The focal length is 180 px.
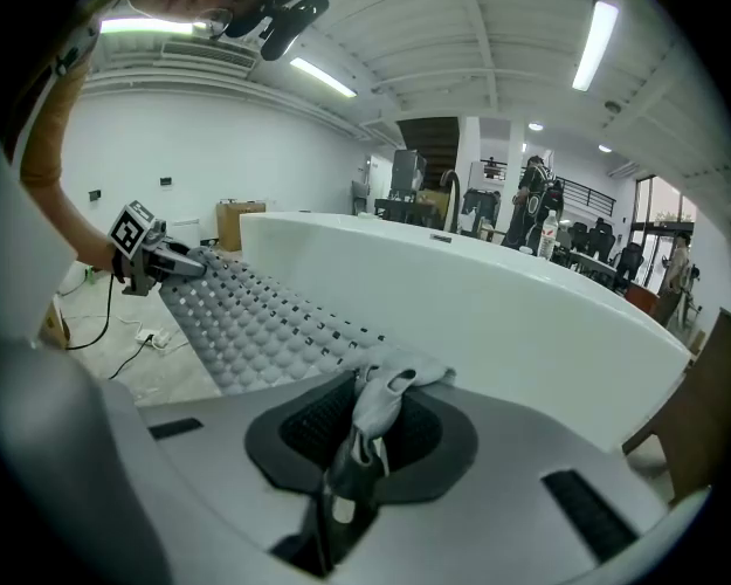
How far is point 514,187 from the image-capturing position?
6.000ft

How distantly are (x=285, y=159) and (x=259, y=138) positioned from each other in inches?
25.55

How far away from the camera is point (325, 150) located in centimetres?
320.3

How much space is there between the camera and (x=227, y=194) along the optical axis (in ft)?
7.35

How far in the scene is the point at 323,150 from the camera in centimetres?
316.7

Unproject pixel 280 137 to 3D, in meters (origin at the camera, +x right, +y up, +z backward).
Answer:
(-1.597, 2.851, -2.419)

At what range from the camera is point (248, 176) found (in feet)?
7.78

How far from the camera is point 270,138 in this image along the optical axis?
7.613ft

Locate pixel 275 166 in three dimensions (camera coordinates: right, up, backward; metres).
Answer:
(-1.684, 2.320, -2.639)

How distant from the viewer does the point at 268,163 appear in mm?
2521

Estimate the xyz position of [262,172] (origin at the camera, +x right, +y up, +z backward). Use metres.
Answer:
(-1.854, 2.130, -2.520)

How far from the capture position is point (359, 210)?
15.026ft

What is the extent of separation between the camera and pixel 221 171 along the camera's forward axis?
202.0 centimetres
